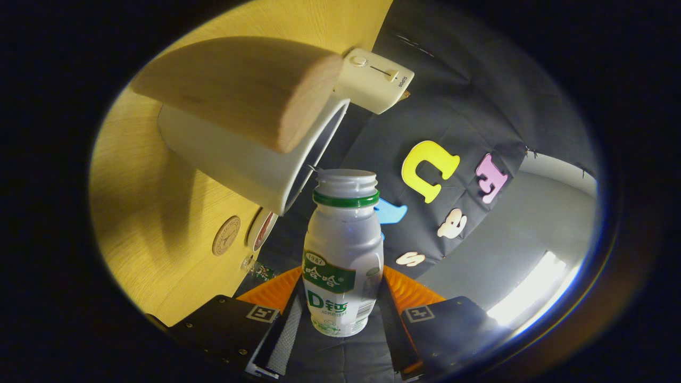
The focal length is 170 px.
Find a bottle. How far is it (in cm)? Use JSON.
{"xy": [343, 255], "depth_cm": 9.2}
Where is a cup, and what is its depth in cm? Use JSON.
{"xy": [250, 154], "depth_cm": 6.2}
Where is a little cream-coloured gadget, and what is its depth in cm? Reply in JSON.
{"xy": [375, 80], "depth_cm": 30.7}
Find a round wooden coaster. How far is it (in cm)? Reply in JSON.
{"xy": [226, 235], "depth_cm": 28.4}
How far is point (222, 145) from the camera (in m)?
0.06
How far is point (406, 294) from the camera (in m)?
0.09
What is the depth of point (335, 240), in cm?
9.3
